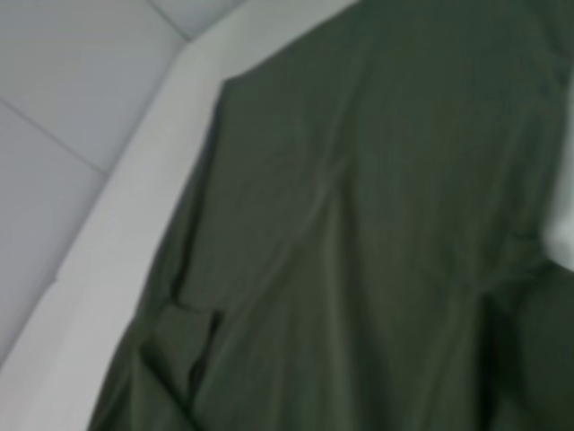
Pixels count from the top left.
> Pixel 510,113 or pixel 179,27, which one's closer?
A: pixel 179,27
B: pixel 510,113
B
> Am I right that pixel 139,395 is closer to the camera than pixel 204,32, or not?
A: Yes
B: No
A
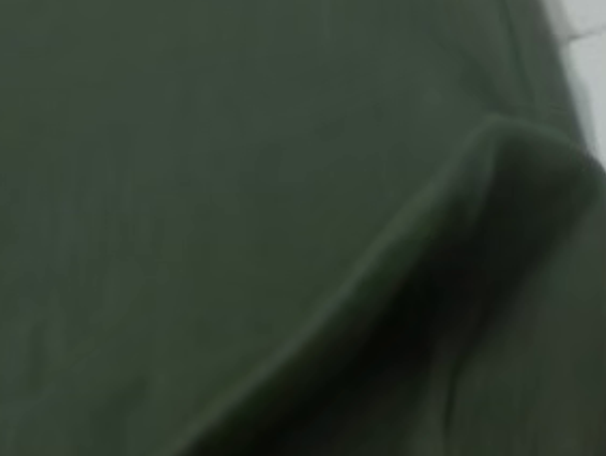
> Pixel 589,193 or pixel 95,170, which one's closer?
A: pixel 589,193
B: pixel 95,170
A
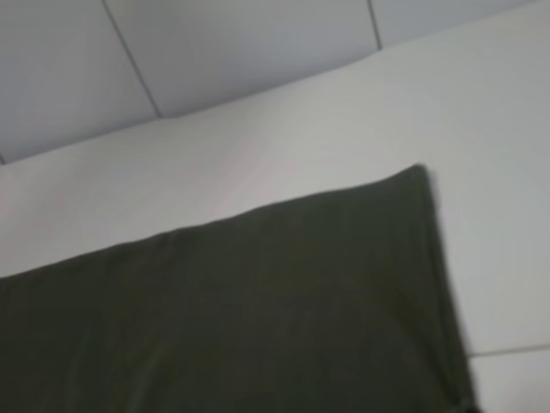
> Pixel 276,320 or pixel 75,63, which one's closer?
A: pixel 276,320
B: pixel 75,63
A
